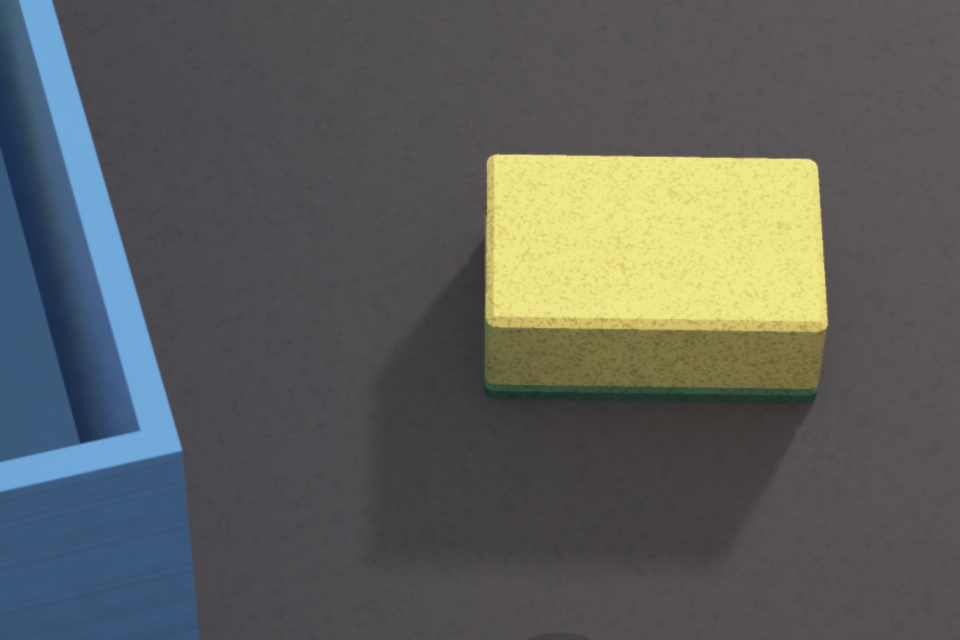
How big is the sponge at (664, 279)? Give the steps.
Actual size ~ 8.9 cm
Edge pixels: (485, 277), (824, 281)
Apparent size = sqrt((824 - 485)**2 + (281 - 277)**2) = 339 px
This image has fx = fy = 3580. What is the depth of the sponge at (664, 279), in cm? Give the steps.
Distance from the camera = focal length * actual size / apparent size = 3580 * 8.9 / 339 = 94.0 cm
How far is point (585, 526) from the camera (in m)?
0.936
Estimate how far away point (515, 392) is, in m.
0.956
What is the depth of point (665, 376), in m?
0.950
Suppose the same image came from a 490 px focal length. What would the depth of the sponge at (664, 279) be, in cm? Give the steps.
Distance from the camera = focal length * actual size / apparent size = 490 * 8.9 / 339 = 12.9 cm
